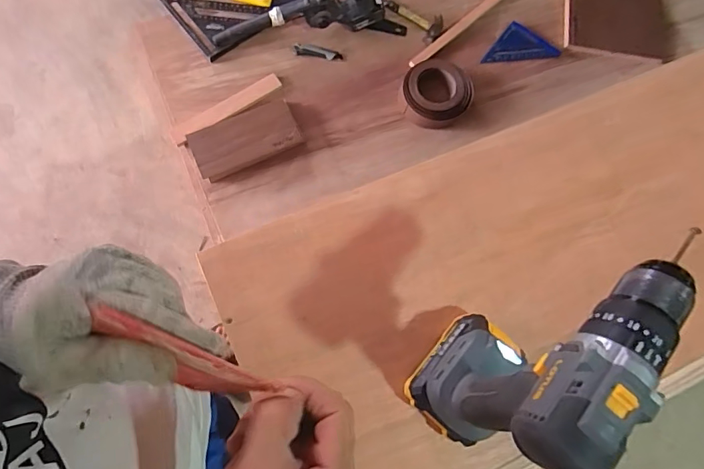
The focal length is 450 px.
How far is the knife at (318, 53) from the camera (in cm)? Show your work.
Edge pixels: (292, 48), (344, 57)
Actual size across the line of sight ≈ 16.4 cm
Size in the image = √((344 − 292)² + (57 − 48)²) = 53 px
Distance from the camera = focal length × actual size / size in the image = 450 × 16.4 / 53 = 139.2 cm
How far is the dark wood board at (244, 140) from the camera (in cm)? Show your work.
Edge pixels: (194, 161), (295, 118)
Actual size across the line of sight ≈ 31.9 cm
Size in the image = √((295 − 194)² + (161 − 118)²) = 110 px
Distance from the camera = focal length × actual size / size in the image = 450 × 31.9 / 110 = 130.5 cm
